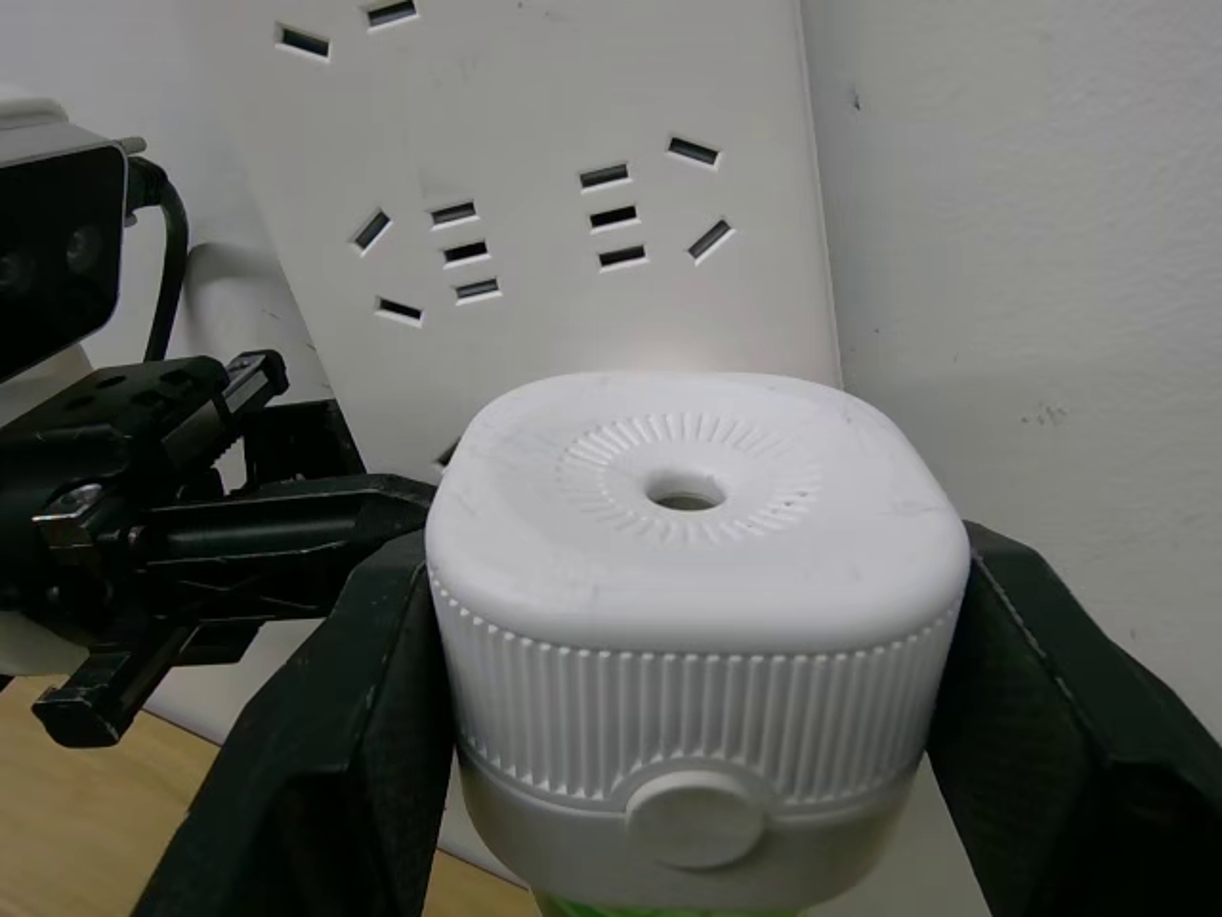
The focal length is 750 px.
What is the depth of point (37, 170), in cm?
11.6
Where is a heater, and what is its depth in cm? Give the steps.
Position in the image: (690, 554)
Edge pixels: (443, 644), (949, 644)
Size in the image = 949 − 443 = 506 px
True size ≈ 4.9 cm
Depth = focal length × true size / size in the image = 750 × 4.9 / 506 = 7.3 cm
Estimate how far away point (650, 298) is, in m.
0.117
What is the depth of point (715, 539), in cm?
7.4
